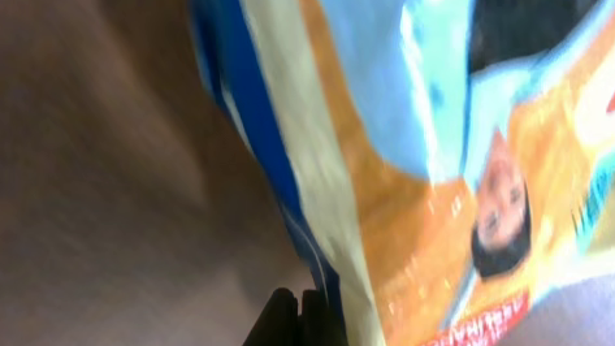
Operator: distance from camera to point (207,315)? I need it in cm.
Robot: 12.0 centimetres
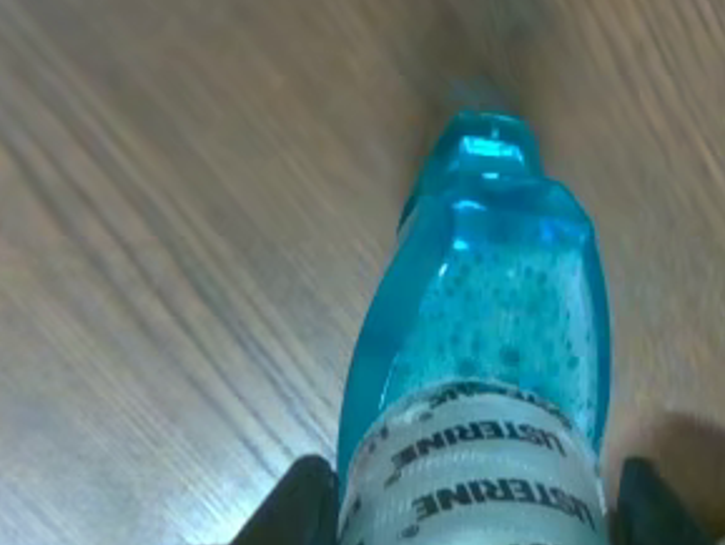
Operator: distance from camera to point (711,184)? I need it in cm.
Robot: 25.6 centimetres
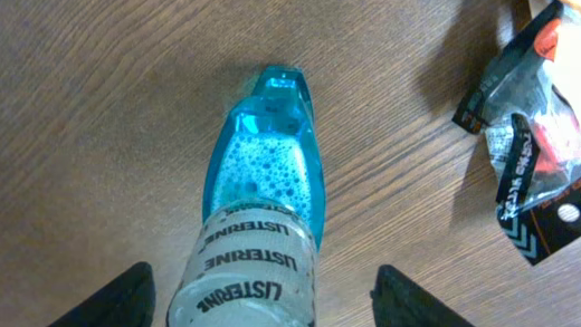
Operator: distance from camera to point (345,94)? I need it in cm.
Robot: 22.7 centimetres
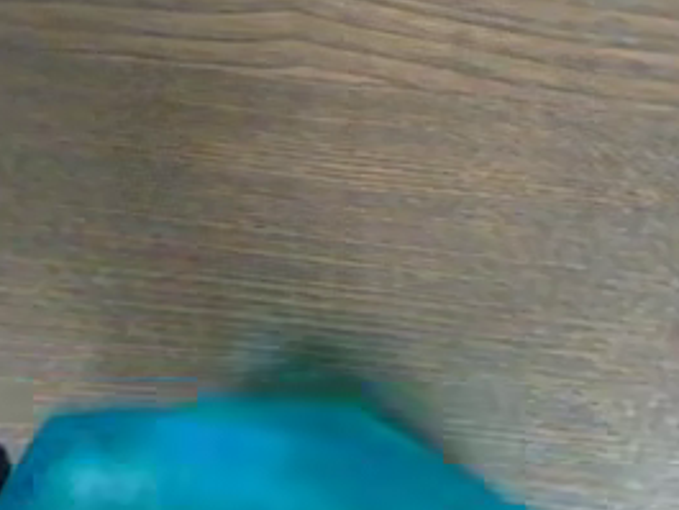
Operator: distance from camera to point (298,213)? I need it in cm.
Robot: 20.6 centimetres
